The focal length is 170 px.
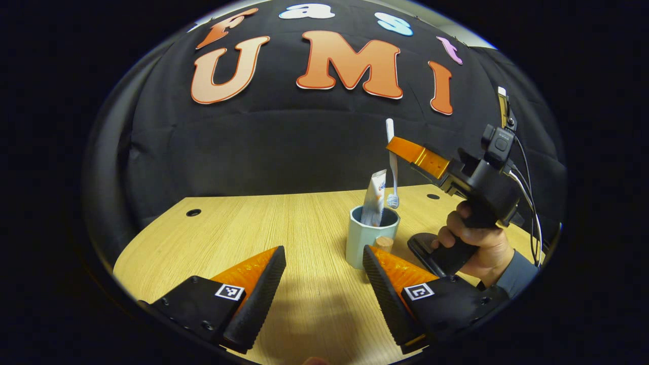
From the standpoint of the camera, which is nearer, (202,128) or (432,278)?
(432,278)

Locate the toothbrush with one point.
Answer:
[392, 167]

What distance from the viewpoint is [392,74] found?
32.9cm

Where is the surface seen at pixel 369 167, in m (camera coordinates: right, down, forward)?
(0.123, -0.054, 0.428)

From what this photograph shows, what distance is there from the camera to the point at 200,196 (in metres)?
0.385

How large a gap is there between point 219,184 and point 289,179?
8.00 inches

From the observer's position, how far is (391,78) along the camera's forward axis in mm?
335

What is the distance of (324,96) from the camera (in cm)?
33.9

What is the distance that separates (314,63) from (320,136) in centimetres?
22.5

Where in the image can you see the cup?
[371, 237]

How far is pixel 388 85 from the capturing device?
0.342 m

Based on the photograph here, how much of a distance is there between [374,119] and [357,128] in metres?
0.056

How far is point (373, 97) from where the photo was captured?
14.02 inches

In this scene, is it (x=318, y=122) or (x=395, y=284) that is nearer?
(x=395, y=284)

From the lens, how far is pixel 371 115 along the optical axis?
0.374m

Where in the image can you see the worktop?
(284, 223)

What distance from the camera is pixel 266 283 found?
0.086 meters

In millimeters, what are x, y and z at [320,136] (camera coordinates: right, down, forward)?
(-8, -132, 374)

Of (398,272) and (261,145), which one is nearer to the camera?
(398,272)

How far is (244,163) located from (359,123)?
31.0 cm
